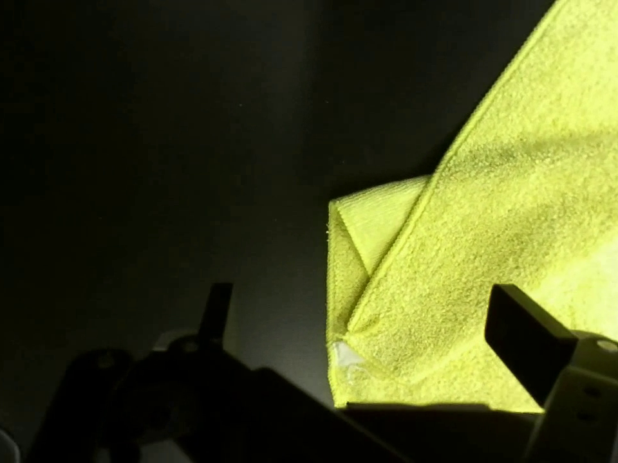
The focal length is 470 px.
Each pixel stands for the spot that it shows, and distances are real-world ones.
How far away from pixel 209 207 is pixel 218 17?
12.7cm

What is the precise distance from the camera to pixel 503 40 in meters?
0.301

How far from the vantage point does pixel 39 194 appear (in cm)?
34.1

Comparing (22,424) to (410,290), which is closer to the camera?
(410,290)

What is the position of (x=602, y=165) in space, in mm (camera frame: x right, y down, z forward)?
(174, -39, 296)

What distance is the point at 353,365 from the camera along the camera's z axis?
1.115ft

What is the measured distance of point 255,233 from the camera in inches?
13.18

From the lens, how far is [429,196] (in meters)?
0.309

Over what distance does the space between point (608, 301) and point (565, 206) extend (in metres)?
0.072

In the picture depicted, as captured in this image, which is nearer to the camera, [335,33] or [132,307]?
[335,33]

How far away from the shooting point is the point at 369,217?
313 mm

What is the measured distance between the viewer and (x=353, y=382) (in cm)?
34.3

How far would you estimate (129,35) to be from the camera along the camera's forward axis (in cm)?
31.5

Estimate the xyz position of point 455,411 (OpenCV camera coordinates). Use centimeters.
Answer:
(2.9, 3.6, 9.8)

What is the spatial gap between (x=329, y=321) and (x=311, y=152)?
121mm

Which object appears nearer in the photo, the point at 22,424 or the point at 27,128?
the point at 27,128

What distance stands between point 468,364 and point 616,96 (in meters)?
0.191

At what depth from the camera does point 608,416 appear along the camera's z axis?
89 millimetres

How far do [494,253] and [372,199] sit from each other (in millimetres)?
85

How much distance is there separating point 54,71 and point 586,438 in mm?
363

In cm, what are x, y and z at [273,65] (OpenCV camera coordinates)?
(-2.4, -11.0, 31.3)
